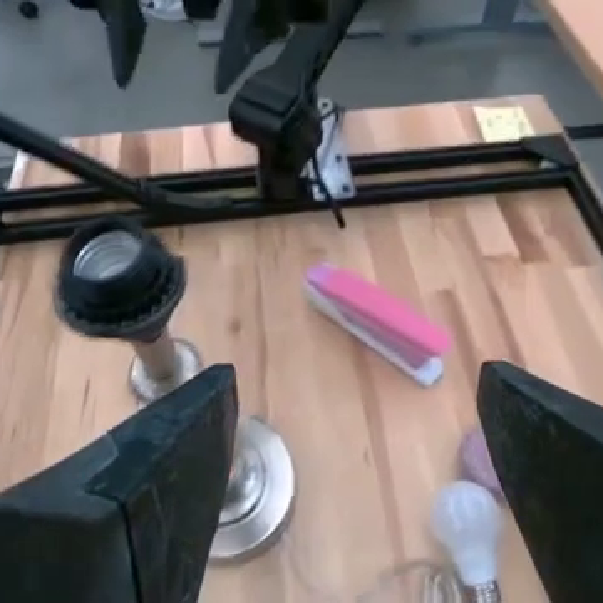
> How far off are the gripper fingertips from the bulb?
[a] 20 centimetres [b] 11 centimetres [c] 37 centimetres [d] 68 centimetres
[c]
